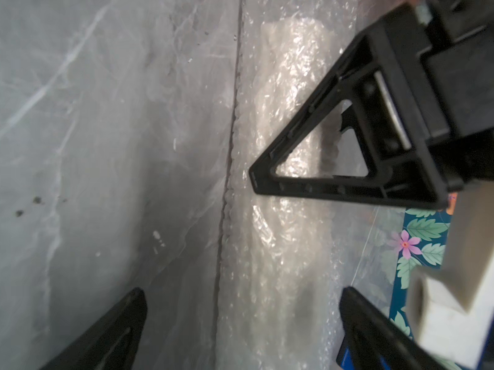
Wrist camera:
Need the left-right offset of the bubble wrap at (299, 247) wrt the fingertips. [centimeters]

My estimate is 3.6 centimeters to the right.

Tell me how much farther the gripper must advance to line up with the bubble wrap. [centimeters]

Roughly 3.1 centimeters ahead of the tips.

